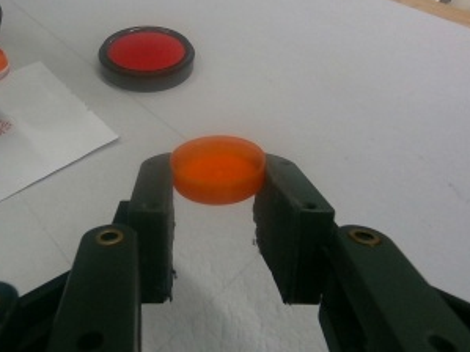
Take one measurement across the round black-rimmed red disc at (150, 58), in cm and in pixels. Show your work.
Physical size ≈ 6.5 cm
Opposite edges: (99, 58), (192, 58)
Size in pixels = 192 − 99 = 93 px
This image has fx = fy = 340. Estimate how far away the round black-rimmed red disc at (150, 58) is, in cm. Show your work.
Depth = focal length × physical size / size in pixels = 340 × 6.5 / 93 = 23.8 cm
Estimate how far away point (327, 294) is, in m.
0.070
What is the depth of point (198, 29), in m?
0.295
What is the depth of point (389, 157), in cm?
19.8
